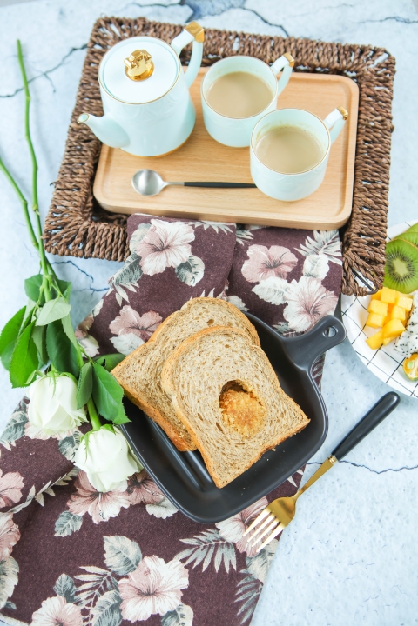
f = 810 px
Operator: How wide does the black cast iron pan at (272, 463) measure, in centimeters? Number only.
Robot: 17.7
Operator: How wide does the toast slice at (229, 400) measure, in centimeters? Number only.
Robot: 10.6
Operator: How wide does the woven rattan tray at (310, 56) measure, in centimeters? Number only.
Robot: 31.3
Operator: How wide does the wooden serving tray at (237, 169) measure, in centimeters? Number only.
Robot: 17.3
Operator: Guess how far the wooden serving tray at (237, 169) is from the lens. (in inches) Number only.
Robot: 34.2
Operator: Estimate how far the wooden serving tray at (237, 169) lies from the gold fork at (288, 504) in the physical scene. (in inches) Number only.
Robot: 14.2
